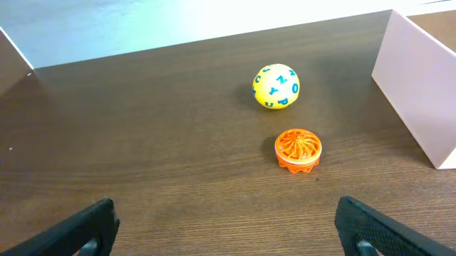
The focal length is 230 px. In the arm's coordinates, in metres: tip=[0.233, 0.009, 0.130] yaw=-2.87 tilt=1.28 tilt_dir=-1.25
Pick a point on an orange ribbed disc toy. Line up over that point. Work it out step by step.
Orange ribbed disc toy: pixel (298, 150)
Going straight down, the gripper lands: below the picture
Offset right in the picture ≈ 0.061 m
Offset up in the picture ≈ 0.124 m
Picture right, in the arm's axes = (cos(yaw), sin(yaw)) = (cos(-2.87), sin(-2.87)) = (-0.963, -0.268)
Picture up, in the arm's axes = (-sin(yaw), cos(yaw)) = (0.268, -0.963)
Move = offset right * picture right + offset up * picture up = 0.061 * (-0.963, -0.268) + 0.124 * (0.268, -0.963) = (-0.026, -0.136) m
New position = tip + move = (0.233, 0.009) + (-0.026, -0.136) = (0.207, -0.127) m
Length of the move = sqrt((-0.026)^2 + (-0.136)^2) = 0.138 m
Lined up to begin with (within 0.02 m)? 0.138 >= 0.02, so no
